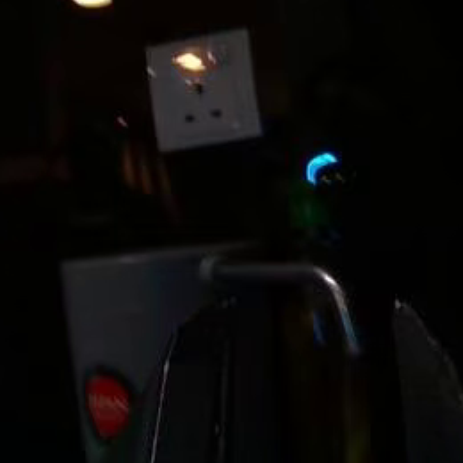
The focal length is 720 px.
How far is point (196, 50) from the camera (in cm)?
54.3
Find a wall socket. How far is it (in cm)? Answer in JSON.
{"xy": [205, 89], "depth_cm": 53.9}
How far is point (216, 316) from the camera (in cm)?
9.4
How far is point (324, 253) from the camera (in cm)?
47.3
